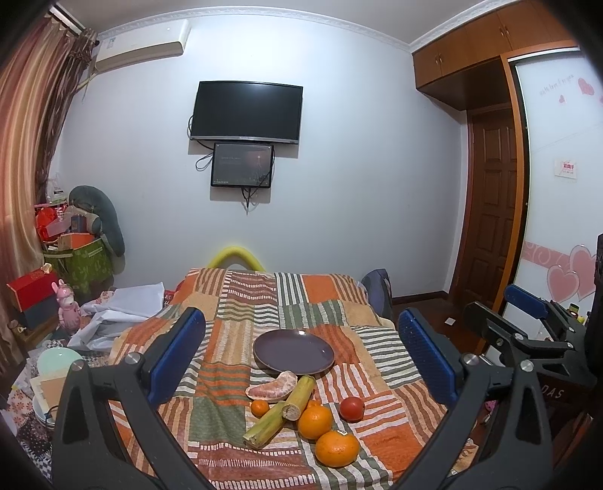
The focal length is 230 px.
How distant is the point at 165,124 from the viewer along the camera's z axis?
1253mm

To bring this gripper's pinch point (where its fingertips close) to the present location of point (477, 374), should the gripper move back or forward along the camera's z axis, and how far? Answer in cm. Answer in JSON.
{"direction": "back", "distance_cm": 7.6}

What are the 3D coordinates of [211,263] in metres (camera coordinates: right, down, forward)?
(-0.627, 0.142, 1.521)

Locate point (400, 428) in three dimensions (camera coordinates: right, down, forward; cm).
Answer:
(18.1, 34.2, 29.5)

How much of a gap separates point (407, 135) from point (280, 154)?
3.612 ft

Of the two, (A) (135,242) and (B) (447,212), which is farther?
(B) (447,212)

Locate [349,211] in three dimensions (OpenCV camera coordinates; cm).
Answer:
(35.2, -23.8, 170.2)

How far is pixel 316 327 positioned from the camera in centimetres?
65.4

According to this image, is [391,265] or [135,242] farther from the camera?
[391,265]

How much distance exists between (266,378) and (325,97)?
1.725 metres

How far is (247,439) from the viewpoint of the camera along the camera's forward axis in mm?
245

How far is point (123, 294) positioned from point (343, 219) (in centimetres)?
149.8

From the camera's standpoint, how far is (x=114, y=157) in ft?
3.918

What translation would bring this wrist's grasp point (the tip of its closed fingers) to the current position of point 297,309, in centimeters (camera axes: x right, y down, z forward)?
(-1.5, 18.3, 60.9)

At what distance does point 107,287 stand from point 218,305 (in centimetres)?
142.1

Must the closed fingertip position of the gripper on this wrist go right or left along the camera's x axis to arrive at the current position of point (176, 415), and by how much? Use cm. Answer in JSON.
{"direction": "left", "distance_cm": 22.0}

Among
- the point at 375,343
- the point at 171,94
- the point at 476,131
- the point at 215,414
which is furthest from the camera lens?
the point at 476,131

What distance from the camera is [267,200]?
154.9 centimetres

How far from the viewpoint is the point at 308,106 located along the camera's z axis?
1455 mm

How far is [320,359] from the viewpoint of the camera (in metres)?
0.501

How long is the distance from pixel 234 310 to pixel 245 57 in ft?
5.520

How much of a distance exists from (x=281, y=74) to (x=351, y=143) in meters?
0.743

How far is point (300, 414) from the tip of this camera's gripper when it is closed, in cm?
29.6

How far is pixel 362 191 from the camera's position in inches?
66.54

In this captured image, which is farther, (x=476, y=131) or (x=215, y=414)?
(x=476, y=131)

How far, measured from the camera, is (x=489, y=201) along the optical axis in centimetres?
156.9

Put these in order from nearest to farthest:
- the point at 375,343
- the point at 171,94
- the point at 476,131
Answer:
the point at 375,343, the point at 171,94, the point at 476,131
